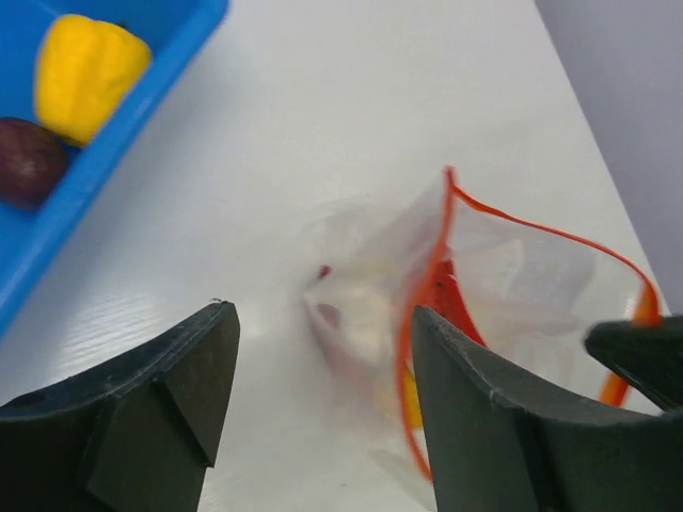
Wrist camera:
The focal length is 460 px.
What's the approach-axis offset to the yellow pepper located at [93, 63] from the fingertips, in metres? 0.222
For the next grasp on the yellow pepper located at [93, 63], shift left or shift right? left
